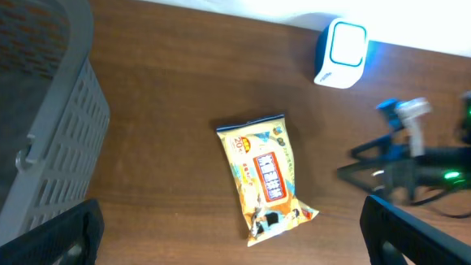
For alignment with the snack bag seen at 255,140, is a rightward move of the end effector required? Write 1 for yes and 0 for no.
1

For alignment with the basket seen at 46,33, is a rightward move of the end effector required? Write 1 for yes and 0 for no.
0

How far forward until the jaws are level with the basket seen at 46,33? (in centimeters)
27.7 centimeters

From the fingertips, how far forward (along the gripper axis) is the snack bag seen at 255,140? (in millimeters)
361 millimeters

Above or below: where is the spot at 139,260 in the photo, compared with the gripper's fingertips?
below

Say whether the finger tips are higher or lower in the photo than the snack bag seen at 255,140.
lower

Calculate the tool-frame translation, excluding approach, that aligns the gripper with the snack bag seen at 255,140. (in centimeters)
3.9 centimeters to the right, 18.3 centimeters down

